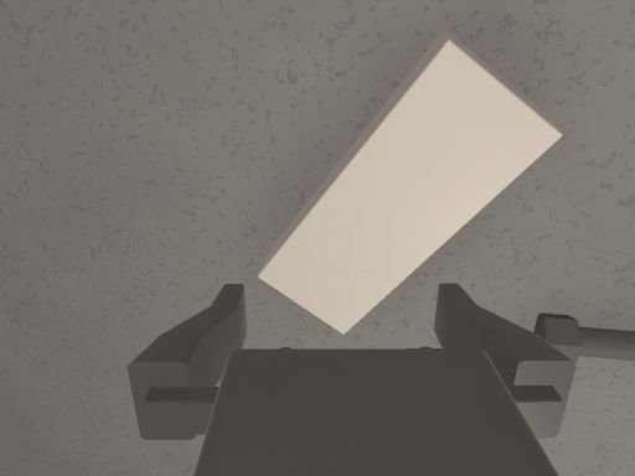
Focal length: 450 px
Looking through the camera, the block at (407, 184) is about 190 millimeters away.
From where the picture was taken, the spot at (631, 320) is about 242 millimeters away.
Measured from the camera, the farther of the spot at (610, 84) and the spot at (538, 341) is the spot at (610, 84).
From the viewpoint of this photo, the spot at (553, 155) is 206 millimeters away.
